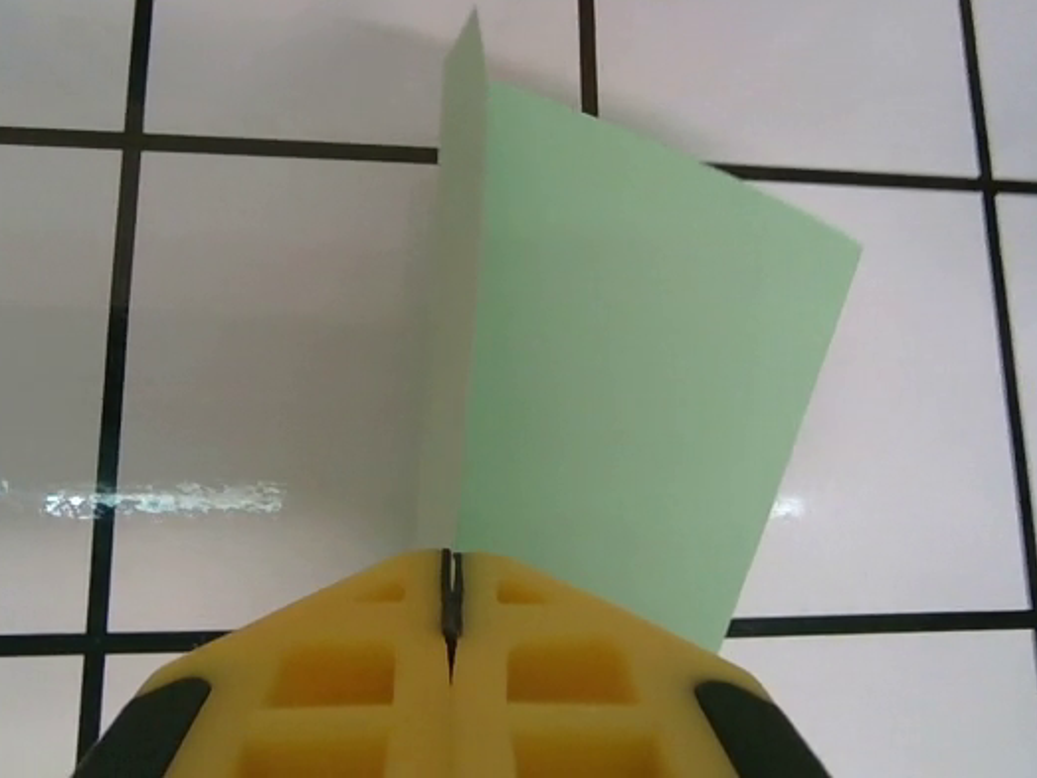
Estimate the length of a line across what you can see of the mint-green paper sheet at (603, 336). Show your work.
Real size ≈ 8.6 cm
Edge pixels: (434, 274), (804, 410)
Size in the image = sqrt((804 - 434)^2 + (410 - 274)^2) = 394 px
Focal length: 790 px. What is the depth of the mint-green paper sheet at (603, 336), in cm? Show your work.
Depth = focal length * real size / size in the image = 790 * 8.6 / 394 = 17.2 cm
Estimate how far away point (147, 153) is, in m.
0.164
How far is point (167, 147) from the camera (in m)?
0.165
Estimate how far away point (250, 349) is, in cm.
16.0
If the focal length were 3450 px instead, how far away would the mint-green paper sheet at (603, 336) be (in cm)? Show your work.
Depth = focal length * real size / size in the image = 3450 * 8.6 / 394 = 75.3 cm
